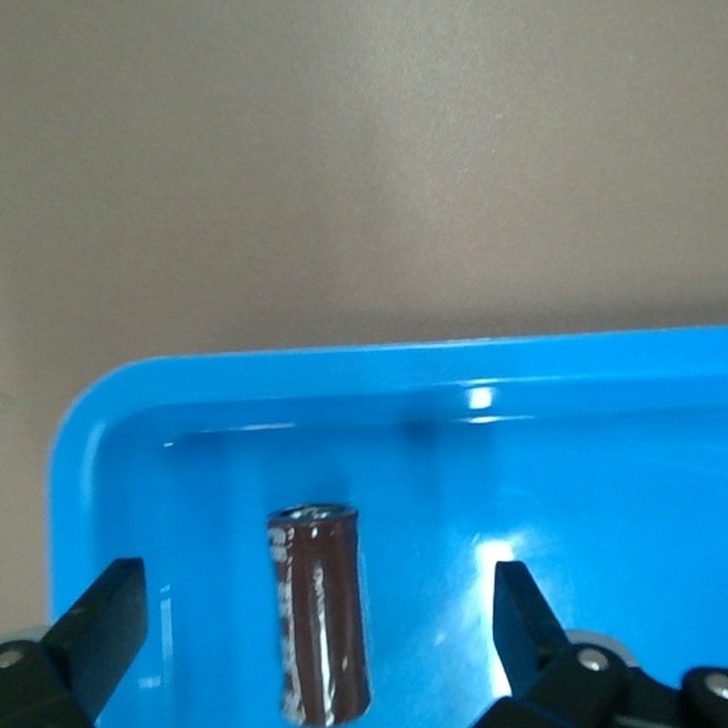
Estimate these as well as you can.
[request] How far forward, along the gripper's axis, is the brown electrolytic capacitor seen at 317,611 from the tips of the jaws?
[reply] 0.012 m
